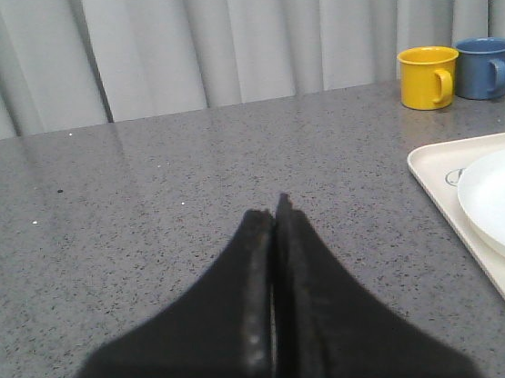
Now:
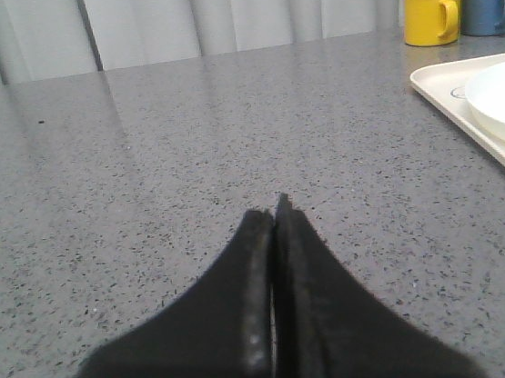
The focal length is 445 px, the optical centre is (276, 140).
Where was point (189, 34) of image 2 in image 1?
[196, 88]
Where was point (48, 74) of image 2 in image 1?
[61, 127]
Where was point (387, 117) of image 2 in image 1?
[386, 207]
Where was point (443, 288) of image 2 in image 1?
out of view
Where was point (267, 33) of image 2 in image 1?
[270, 86]
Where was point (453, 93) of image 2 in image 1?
[447, 178]
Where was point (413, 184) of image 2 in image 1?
[410, 297]
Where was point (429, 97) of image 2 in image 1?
[425, 189]
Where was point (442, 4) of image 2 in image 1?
[437, 75]
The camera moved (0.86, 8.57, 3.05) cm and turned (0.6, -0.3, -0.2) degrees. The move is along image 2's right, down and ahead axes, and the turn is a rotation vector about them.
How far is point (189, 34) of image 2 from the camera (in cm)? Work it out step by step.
Match in image 1: (196, 88)
Lens distortion: small
Corrected for the turn = (196, 88) rotated by (-0.6, 0.3, 0.2) degrees = (199, 92)
Disparity in y = 92 - 34 = 58 px
Pixels from centre = 92 - 140 = -48 px
Depth = (focal length × move down - pixels from centre × move ahead) / disparity = (445 × 8.57 - (-48) × 3.05) / 58 = (3813.65 - (-146.4)) / 58 = 3960.05 / 58 = 68.3 cm
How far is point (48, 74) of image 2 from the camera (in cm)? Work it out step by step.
Match in image 1: (61, 127)
Lens distortion: small
Corrected for the turn = (61, 127) rotated by (-0.6, 0.3, 0.2) degrees = (64, 131)
Disparity in y = 131 - 74 = 57 px
Pixels from centre = 131 - 140 = -9 px
Depth = (focal length × move down - pixels from centre × move ahead) / disparity = (445 × 8.57 - (-9) × 3.05) / 57 = (3813.65 - (-27.45)) / 57 = 3841.1 / 57 = 67.4 cm
